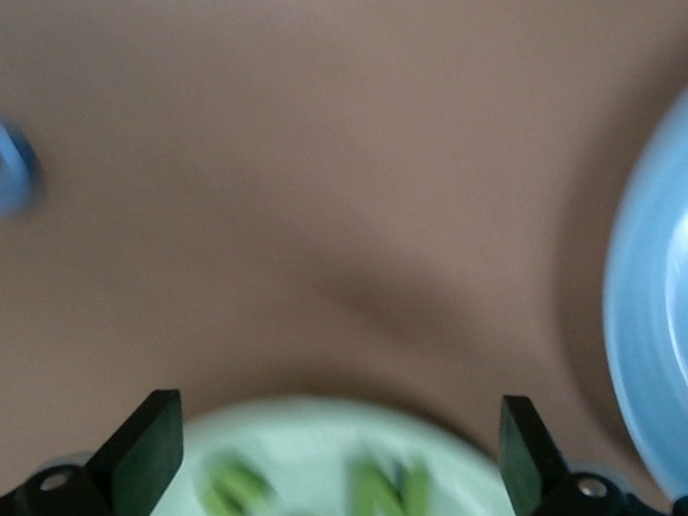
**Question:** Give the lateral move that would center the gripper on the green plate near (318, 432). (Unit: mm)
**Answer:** Left 11 millimetres.

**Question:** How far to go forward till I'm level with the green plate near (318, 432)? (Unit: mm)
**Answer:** 31 millimetres.

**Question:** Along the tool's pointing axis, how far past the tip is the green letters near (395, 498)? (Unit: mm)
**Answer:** 31 millimetres.

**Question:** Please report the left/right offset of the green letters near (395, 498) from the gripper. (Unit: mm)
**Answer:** Right 17 millimetres.

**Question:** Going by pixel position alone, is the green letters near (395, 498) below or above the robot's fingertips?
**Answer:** Below.

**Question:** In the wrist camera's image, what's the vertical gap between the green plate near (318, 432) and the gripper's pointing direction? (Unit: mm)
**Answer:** Down 20 millimetres.

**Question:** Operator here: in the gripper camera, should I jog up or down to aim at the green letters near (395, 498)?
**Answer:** Down.

